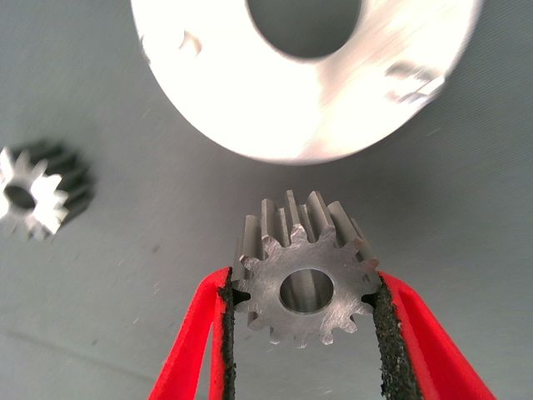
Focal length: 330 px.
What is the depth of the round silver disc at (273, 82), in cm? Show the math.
Real size ~ 12.2 cm
Edges: (157, 82), (444, 82)
Apparent size = 444 - 157 = 287 px
Depth = focal length * real size / apparent size = 330 * 12.2 / 287 = 14.0 cm
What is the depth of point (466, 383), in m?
0.06
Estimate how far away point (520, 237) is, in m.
0.17
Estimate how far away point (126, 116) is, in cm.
15.0
